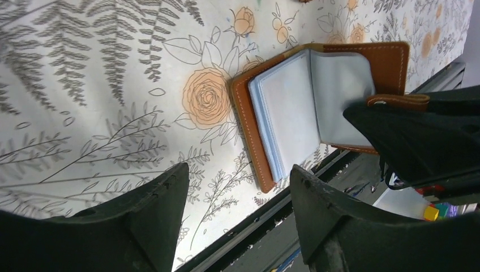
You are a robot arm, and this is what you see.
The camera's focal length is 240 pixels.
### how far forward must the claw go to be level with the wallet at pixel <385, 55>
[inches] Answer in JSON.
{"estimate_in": 2.6}

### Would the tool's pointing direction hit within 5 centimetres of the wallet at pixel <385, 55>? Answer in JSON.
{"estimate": false}

